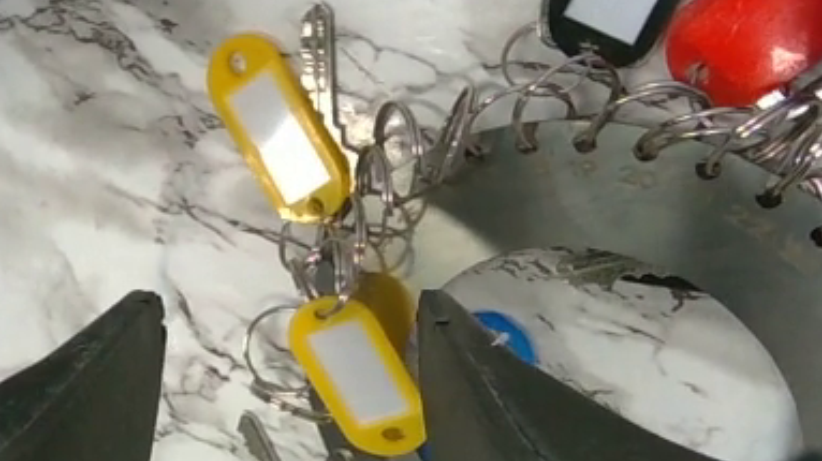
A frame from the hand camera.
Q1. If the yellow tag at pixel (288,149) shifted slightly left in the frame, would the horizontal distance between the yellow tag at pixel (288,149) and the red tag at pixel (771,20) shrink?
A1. no

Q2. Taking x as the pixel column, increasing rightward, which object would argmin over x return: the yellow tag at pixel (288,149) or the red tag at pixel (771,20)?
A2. the yellow tag

